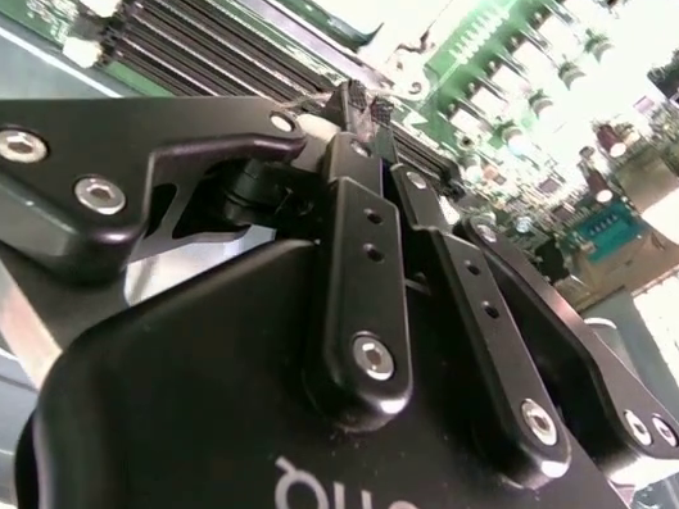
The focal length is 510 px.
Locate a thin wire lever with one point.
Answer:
(304, 95)

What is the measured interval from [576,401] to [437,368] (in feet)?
0.11

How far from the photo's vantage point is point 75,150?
7.8 centimetres

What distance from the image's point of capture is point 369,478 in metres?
0.07

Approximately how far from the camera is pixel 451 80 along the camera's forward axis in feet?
0.61

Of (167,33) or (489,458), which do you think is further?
(167,33)

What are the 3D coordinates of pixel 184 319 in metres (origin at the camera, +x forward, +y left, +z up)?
(0.070, 0.021, -0.009)

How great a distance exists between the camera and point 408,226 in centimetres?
12.0

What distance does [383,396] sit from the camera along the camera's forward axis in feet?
0.22

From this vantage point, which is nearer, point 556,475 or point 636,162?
point 556,475

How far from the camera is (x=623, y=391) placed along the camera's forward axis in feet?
0.34

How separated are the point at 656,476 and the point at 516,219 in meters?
0.15

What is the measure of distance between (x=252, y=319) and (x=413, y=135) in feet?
0.47

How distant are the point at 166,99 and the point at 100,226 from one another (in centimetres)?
4.2

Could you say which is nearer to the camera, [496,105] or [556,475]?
[556,475]

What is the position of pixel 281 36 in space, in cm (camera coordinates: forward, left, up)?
(17.5, 2.0, 7.7)

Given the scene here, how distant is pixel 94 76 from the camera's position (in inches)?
7.19

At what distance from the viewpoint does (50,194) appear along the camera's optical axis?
0.226 feet
